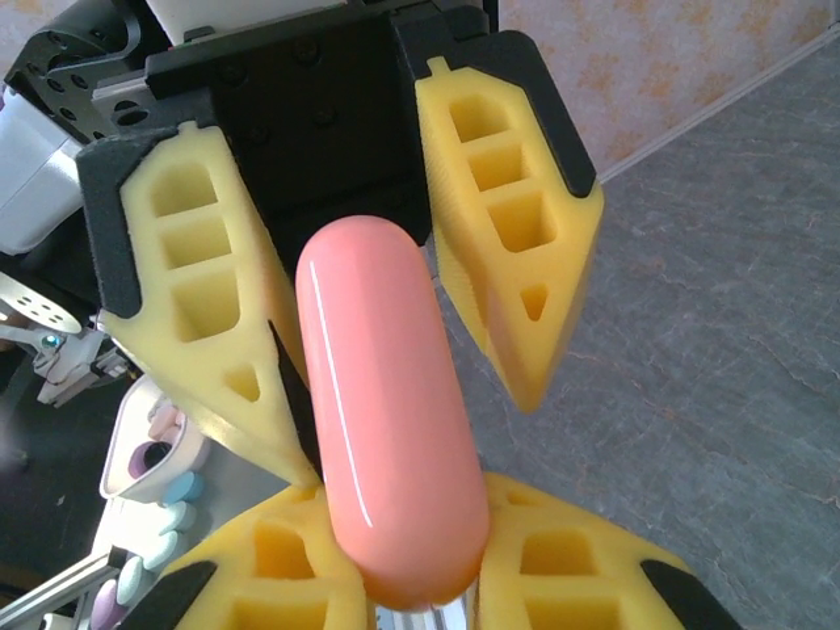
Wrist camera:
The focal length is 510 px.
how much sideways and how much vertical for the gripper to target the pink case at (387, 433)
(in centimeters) 0.5 cm to the left and 3.2 cm up
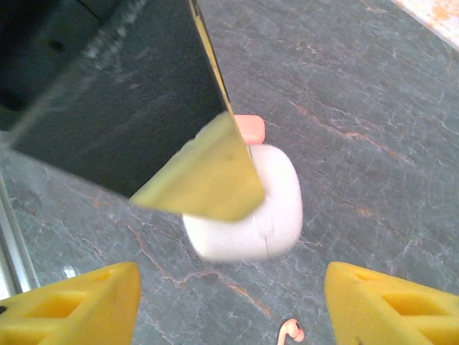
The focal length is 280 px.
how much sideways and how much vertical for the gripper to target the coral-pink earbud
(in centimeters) 5.8 cm to the right and 19.6 cm down
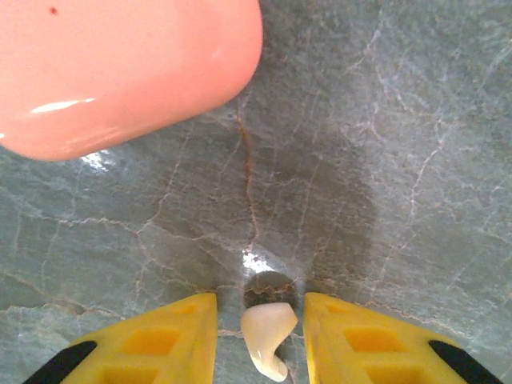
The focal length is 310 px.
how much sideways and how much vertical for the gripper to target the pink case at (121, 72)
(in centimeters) 2.4 cm to the left and 6.7 cm up
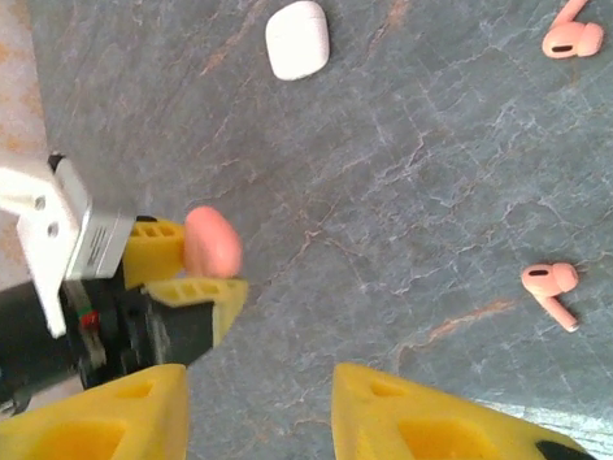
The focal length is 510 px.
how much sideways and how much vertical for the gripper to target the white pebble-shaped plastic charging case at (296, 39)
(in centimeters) 2.3 cm to the right and 2.2 cm up
